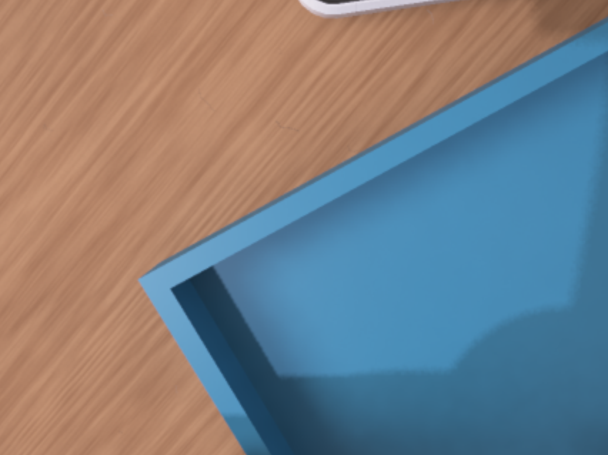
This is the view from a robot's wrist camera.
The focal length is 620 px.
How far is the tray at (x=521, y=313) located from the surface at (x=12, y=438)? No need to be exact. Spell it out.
one hundred fifty millimetres

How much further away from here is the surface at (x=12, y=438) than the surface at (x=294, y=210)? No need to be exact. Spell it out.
thirty-two millimetres

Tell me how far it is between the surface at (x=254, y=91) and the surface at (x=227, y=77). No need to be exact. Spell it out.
eight millimetres

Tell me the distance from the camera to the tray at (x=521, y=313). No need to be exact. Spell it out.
one hundred sixty-seven millimetres

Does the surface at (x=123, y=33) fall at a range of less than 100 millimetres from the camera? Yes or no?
no

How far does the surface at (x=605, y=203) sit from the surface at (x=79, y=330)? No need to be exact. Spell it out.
one hundred forty-eight millimetres

